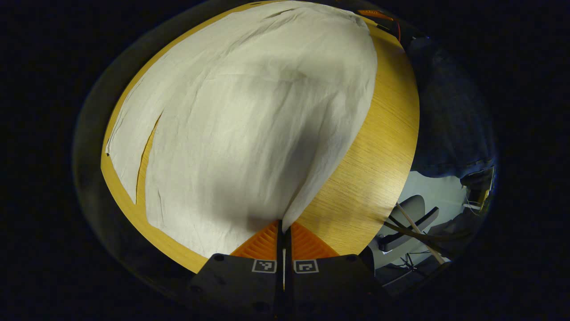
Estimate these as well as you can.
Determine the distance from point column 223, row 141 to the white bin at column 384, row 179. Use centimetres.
I can't answer that: there isn't a white bin in the photo.

Where in the image do you see a wooden table, and how far from the camera (in centimetres)?
column 378, row 147, 12.8 centimetres

